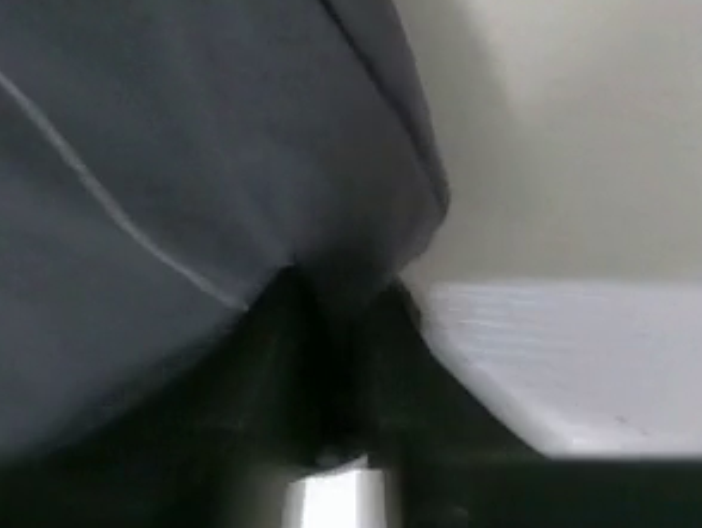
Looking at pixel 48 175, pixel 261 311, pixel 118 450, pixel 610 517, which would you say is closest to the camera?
pixel 610 517

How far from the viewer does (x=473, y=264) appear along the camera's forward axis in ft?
0.48

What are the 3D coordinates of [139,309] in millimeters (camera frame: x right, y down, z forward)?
(-37, 8, 167)

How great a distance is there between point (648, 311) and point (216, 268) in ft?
0.23

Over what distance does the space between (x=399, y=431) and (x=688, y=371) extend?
0.264ft

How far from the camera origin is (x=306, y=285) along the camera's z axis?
0.457ft

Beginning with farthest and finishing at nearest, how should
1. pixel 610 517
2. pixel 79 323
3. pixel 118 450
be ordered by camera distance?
pixel 79 323 > pixel 118 450 > pixel 610 517

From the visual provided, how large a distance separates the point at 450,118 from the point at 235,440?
0.06 meters

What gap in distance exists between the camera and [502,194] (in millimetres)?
136

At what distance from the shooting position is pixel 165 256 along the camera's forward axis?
156mm

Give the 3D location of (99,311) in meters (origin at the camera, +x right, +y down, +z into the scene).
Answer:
(-0.045, 0.008, 0.171)

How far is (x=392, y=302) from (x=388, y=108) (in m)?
0.03

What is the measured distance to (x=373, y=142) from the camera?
13.2cm

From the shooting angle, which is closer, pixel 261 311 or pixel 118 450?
pixel 118 450

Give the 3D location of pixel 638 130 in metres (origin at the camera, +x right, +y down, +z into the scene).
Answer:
(0.039, -0.018, 0.125)

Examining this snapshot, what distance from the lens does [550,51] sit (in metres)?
0.12

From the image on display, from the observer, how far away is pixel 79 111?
0.469 ft

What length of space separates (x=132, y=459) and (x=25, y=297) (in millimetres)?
106

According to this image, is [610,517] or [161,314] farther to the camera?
[161,314]

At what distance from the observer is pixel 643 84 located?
0.12 meters

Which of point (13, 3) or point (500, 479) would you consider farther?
point (13, 3)

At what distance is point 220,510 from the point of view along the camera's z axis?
6.5 cm
